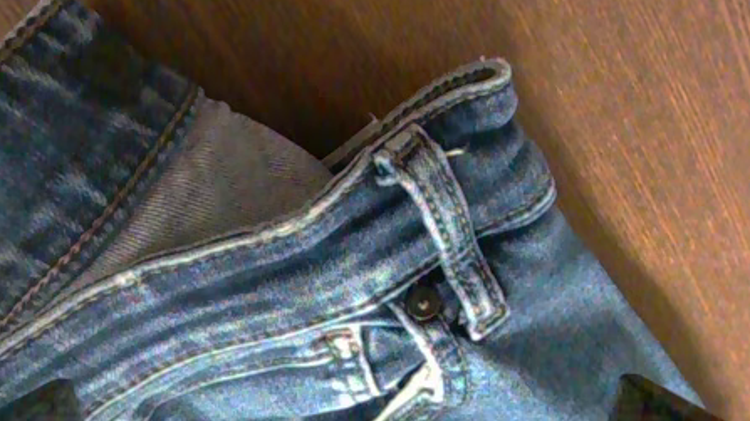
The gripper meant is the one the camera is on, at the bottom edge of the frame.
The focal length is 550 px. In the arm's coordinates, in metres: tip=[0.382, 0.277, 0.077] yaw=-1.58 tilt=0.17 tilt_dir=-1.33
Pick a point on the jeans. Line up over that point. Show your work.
Jeans: at (343, 332)
Going straight down, the gripper lands at: (319, 282)
Offset right in the image ≈ 0.006 m
Offset up in the image ≈ -0.017 m
Image right, in the arm's axes = (cos(yaw), sin(yaw)) = (cos(-1.58), sin(-1.58)) = (-0.009, -1.000)
Image up, in the arm's axes = (-sin(yaw), cos(yaw)) = (1.000, -0.009)
Move = offset right · image right + offset up · image up = 0.006 · (-0.009, -1.000) + (-0.017) · (1.000, -0.009) = (-0.017, -0.006) m
Target = tip + move = (0.382, 0.277) + (-0.017, -0.006) = (0.365, 0.271) m
Length of the move = √((-0.017)² + (-0.006)²) = 0.018 m
Lined up before the move (within 0.02 m)? 0.018 < 0.02, so yes
